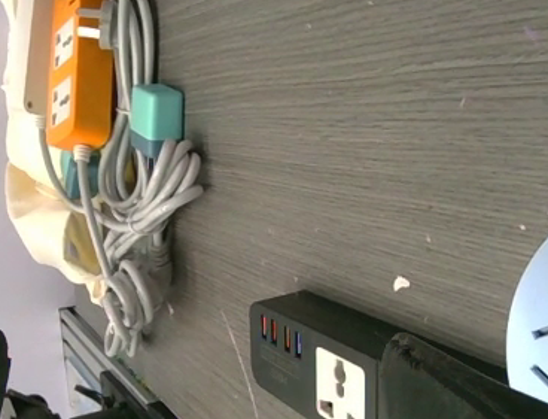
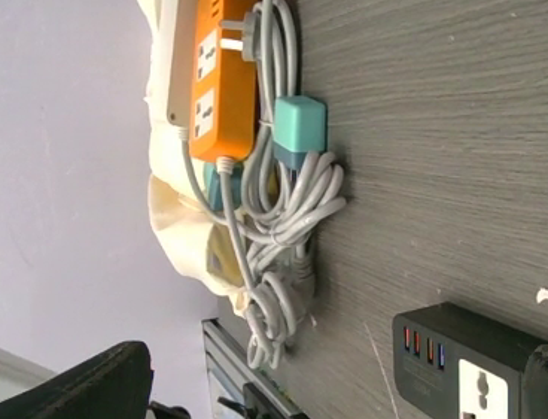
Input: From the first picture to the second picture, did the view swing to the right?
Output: no
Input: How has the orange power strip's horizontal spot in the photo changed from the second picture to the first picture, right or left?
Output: left
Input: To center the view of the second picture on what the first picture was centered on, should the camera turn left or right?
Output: right
